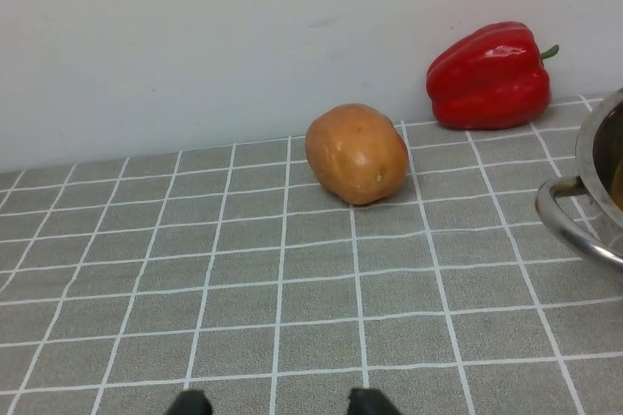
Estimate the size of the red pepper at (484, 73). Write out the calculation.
Actual size ~ 7.6 cm
Opposite edges: (473, 32), (500, 128)
Apparent size = sqrt((500 - 473)**2 + (128 - 32)**2) = 100 px
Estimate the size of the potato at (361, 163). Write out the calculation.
Actual size ~ 7.4 cm
Opposite edges: (334, 108), (380, 199)
Apparent size = sqrt((380 - 334)**2 + (199 - 108)**2) = 102 px
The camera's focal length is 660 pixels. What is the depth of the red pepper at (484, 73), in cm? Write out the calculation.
Distance = focal length * actual size / apparent size = 660 * 7.6 / 100 = 50.2 cm
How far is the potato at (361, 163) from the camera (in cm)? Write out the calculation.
Distance = focal length * actual size / apparent size = 660 * 7.4 / 102 = 47.9 cm
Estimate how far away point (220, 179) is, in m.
0.533
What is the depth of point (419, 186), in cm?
47.7
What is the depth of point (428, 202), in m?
0.457
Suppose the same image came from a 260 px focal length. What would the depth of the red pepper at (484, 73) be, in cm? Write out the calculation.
Distance = focal length * actual size / apparent size = 260 * 7.6 / 100 = 19.8 cm
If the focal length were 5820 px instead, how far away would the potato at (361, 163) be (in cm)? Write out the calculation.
Distance = focal length * actual size / apparent size = 5820 * 7.4 / 102 = 422.2 cm
